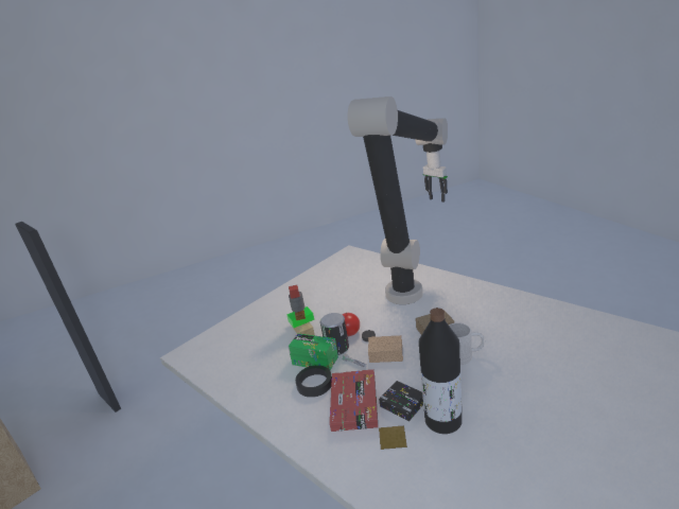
Query: From where this photo was taken, how far away is the box at column 353, row 401, in cm? Reply in plain English.
Result: In this image, the depth of the box at column 353, row 401 is roughly 115.0 centimeters.
Query: What depth would a depth sensor at the camera report for the bottle at column 440, row 374, in cm? Reply in plain English.
Result: Along the camera's viewing axis, the bottle at column 440, row 374 is 97.9 centimeters out.
Query: how far behind point column 535, row 353, depth-wise, is point column 306, row 285, in cm? Reply in plain English.
Result: The range offset of point column 306, row 285 beyond point column 535, row 353 is 52.7 centimeters.
Query: Does the camera see point column 470, row 351 from a shorter distance than point column 452, row 448? Write 1 for yes and 0 for no.
Result: 0
Query: which of point column 375, row 416 and point column 442, row 133 does the camera see from farther away
Reply in plain English.
Result: When point column 375, row 416 and point column 442, row 133 are compared by camera distance, the farther is point column 442, row 133.
Query: I want to know how far point column 406, row 472 is from the camera. [cm] Reply in plain English.
Result: Point column 406, row 472 sits 98.0 centimeters from the camera.
Query: What is the Euclidean distance between the bottle at column 440, row 374 and point column 306, row 285, in cm? Reply in plain English.
Result: Straight-line distance, the bottle at column 440, row 374 to point column 306, row 285: 88.5 centimeters.
